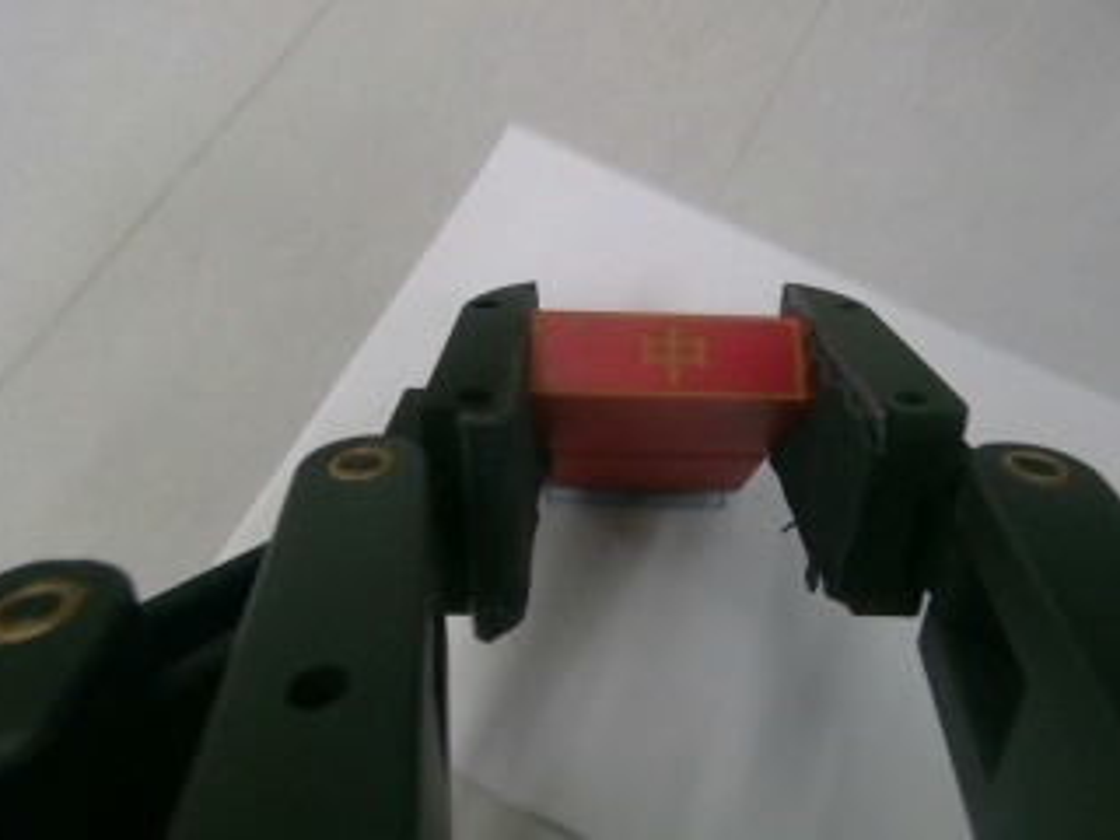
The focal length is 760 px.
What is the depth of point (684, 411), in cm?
8.6
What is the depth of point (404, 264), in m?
0.141
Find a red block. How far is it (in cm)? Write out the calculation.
Position in the image: (670, 393)
Endpoints: (537, 402), (806, 402)
Size in pixels = 806 - 537 = 269 px
Real size: about 3.0 cm
Distance = focal length * real size / size in pixels = 760 * 3.0 / 269 = 8.5 cm
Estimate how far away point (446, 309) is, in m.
0.138
